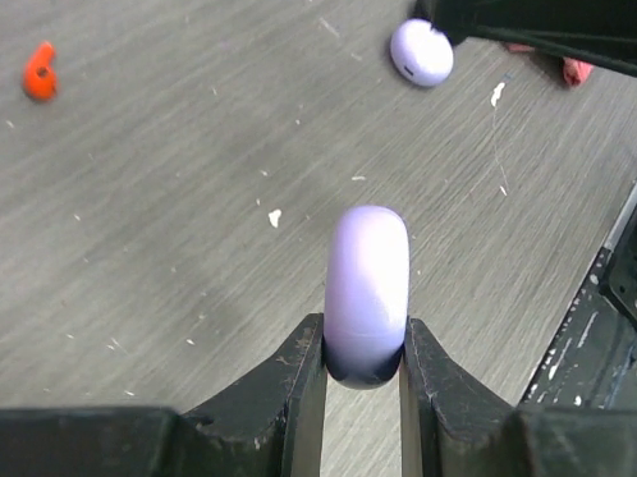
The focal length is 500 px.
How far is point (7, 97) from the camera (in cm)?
23.4
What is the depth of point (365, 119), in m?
0.335
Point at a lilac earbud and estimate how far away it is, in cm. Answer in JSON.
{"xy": [367, 274], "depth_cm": 11.4}
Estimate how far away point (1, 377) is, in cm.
20.2
